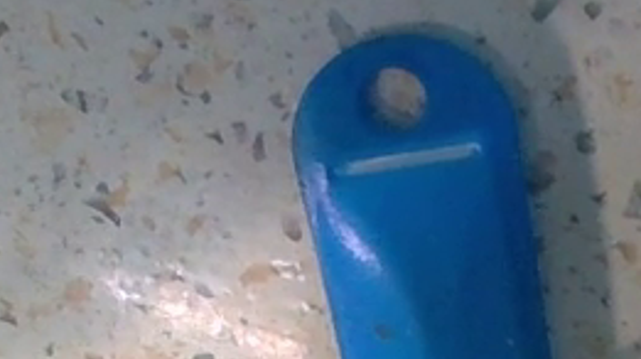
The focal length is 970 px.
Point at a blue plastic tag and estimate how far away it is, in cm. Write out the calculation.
Position in the image: (428, 261)
Edge pixels: (323, 286), (538, 249)
Span in the image = √((538 - 323)² + (286 - 249)²) = 218 px
Real span ≈ 2.2 cm
Distance from the camera = focal length × real span / span in the image = 970 × 2.2 / 218 = 9.8 cm
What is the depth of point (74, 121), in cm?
10.1
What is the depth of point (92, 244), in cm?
10.5
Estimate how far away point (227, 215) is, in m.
0.10
